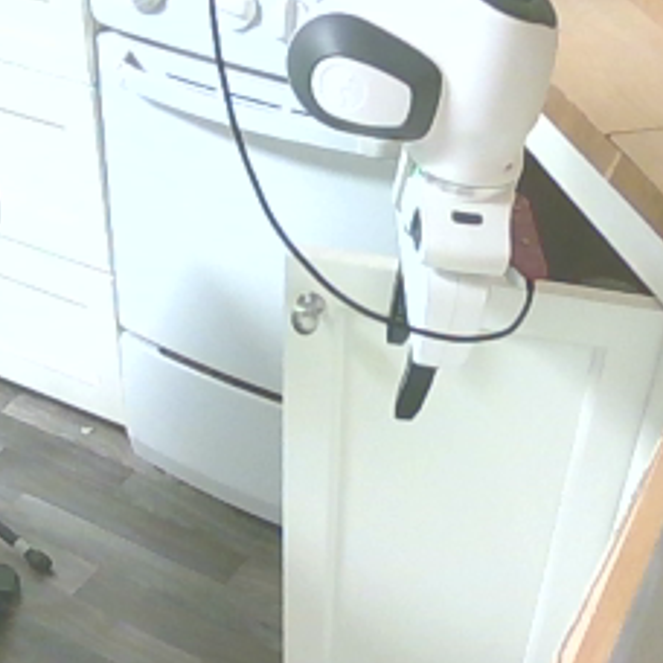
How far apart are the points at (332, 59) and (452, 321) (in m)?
0.20
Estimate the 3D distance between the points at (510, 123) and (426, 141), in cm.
5.9
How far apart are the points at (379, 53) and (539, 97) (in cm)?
11.3
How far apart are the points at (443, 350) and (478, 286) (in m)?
0.05
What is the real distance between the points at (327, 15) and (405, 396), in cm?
30.9
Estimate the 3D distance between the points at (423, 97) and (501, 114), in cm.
5.4
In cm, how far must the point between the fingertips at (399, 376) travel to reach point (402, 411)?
4.8
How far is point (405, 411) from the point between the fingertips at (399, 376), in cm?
4.8
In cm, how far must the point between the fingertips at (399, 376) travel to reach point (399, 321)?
4.9
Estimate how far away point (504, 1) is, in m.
0.72
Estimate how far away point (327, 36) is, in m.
0.74
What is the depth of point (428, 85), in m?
0.74
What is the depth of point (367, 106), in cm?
75.7
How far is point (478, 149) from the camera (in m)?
0.78
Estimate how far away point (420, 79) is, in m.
0.74
